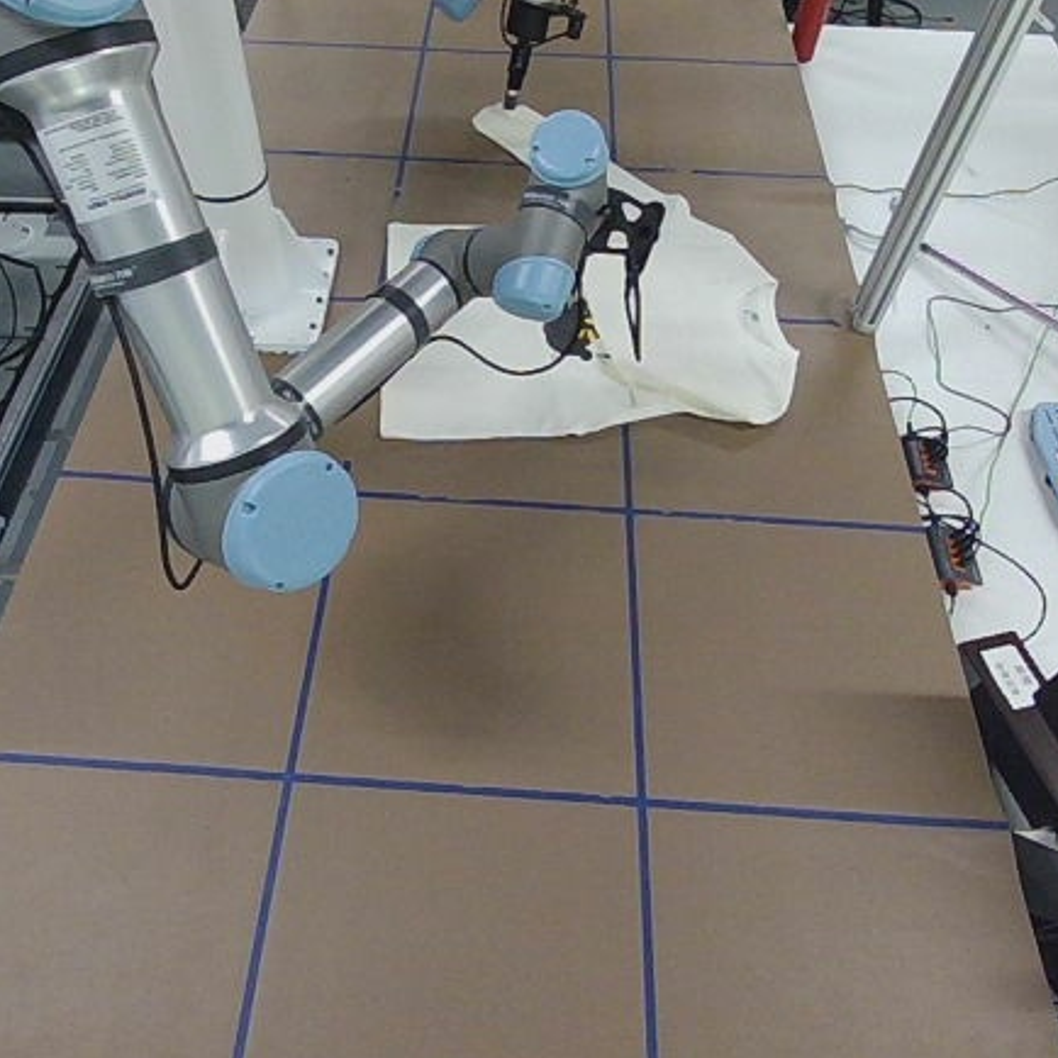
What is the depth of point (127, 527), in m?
1.219
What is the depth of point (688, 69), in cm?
190.3
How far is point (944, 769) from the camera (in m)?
1.030
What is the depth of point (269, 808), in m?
1.004
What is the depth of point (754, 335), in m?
1.434
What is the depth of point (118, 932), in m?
0.929
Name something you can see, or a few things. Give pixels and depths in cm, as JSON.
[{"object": "cream cat print t-shirt", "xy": [715, 340], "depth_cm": 143.6}, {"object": "black aluminium frame rail", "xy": [32, 337], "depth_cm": 244.5}, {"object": "black orange connector module", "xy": [927, 459], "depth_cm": 137.9}, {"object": "black labelled box", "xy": [1042, 773], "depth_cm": 107.3}]
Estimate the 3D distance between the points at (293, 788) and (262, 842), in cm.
6.6
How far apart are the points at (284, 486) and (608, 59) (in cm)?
163.8
